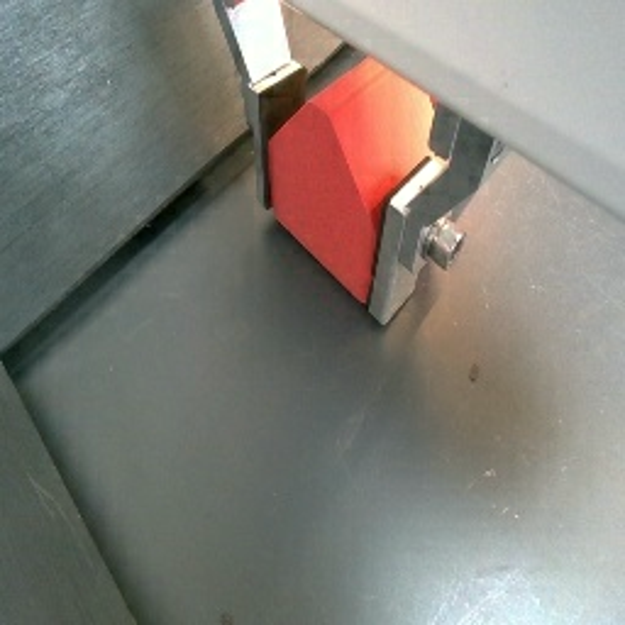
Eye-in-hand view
**Question:** Tell me the distance from the viewpoint to point column 311, row 589. Tell me briefly.
**Answer:** Looks like 10.2cm.

**Question:** How far does point column 311, row 589 sit from point column 206, row 233? Tell me briefly.
**Answer:** That's roughly 11.3cm.

**Question:** How far does point column 206, row 233 lie from the point of view of this shot? Tell me briefly.
**Answer:** Close to 16.6cm.

**Question:** Camera distance of point column 540, row 396? Tell me briefly.
**Answer:** Point column 540, row 396 sits about 12.0cm away.

